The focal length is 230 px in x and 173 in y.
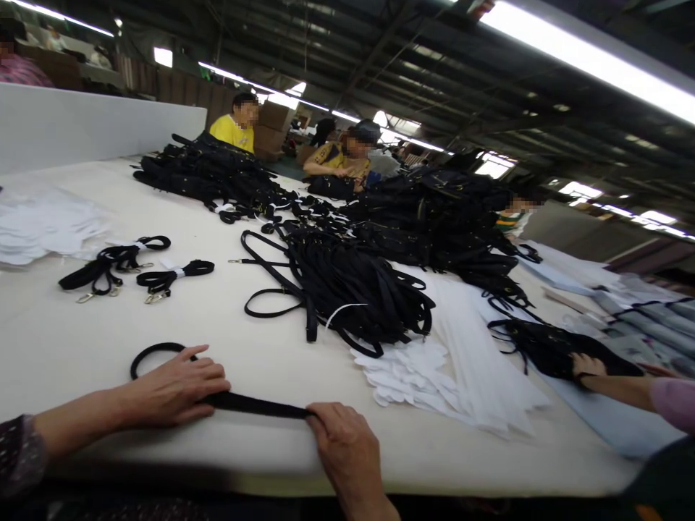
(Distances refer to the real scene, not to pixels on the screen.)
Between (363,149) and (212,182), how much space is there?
3.605 feet

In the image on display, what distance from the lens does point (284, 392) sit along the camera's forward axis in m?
0.378

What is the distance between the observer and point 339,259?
68.9cm

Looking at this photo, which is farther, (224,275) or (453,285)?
(453,285)

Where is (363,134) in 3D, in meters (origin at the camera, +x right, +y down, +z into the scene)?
(0.078, -0.977, 1.418)

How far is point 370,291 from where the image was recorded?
1.971 ft

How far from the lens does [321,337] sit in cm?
51.6

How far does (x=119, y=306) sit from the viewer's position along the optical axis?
36.3 cm

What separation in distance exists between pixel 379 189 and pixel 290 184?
0.592 metres

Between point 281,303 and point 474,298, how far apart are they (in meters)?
0.781

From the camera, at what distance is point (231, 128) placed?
1443mm

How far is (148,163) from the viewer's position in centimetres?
72.6

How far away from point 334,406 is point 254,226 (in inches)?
29.18

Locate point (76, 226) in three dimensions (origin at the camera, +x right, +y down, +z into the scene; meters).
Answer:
(-0.652, -0.109, 0.422)

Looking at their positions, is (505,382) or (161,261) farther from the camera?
(505,382)

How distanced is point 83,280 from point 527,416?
0.986 m

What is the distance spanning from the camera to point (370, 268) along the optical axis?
646mm

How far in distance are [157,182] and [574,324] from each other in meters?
1.891

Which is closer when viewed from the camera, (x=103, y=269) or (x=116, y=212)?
(x=103, y=269)

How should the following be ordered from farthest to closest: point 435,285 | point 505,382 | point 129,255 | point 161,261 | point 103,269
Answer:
point 435,285, point 505,382, point 161,261, point 129,255, point 103,269

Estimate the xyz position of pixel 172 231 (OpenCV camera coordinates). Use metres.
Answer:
(-0.518, -0.116, 0.588)

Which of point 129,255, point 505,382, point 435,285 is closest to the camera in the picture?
point 129,255

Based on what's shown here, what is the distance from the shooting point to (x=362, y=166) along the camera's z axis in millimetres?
1714
